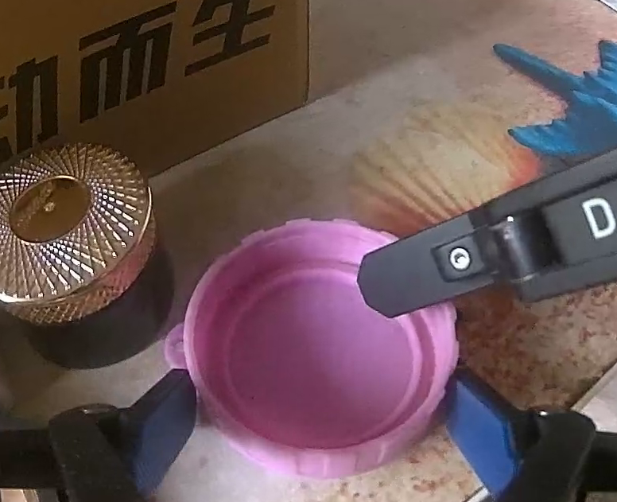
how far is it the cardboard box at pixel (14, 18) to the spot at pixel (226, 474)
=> 13.9 centimetres
